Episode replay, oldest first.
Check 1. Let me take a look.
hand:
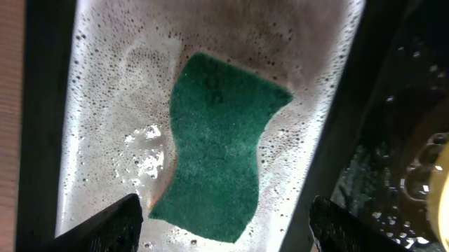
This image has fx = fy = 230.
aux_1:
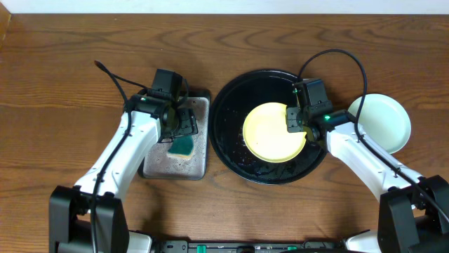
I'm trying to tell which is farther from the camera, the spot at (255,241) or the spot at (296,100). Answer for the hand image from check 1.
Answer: The spot at (255,241).
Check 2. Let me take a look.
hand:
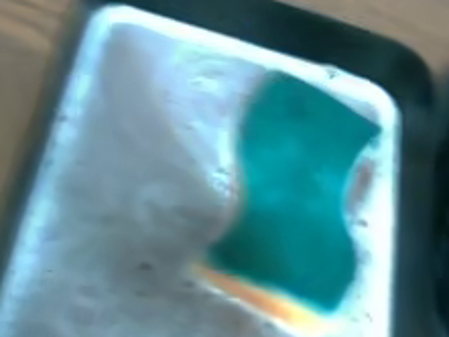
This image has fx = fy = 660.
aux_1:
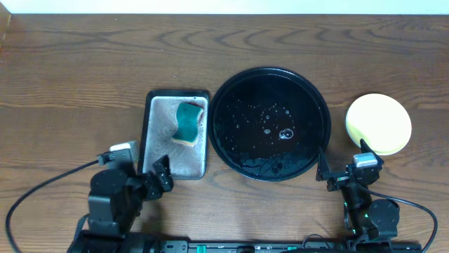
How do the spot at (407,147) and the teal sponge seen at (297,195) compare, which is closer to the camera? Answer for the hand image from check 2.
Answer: The teal sponge seen at (297,195).
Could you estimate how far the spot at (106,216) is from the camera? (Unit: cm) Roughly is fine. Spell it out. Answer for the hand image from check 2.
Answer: Thirty centimetres.
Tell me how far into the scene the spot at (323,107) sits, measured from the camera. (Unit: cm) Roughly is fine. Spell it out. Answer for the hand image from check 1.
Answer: Sixteen centimetres.
